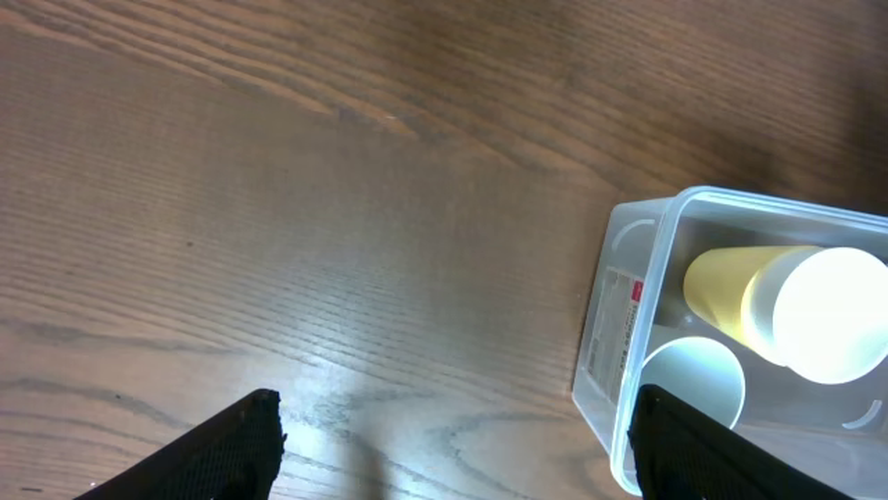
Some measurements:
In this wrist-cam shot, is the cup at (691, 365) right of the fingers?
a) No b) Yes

b)

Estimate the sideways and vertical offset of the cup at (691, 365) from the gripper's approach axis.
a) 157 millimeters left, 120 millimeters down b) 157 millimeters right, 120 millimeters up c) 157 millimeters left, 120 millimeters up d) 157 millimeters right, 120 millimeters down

d)

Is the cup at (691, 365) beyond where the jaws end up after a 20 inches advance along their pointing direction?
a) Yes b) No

b)

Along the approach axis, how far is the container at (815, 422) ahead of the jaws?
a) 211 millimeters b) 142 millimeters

a)

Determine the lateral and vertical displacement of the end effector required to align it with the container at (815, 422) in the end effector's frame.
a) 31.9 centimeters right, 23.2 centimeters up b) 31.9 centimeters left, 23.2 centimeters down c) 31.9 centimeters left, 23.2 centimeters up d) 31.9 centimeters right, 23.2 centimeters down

d)

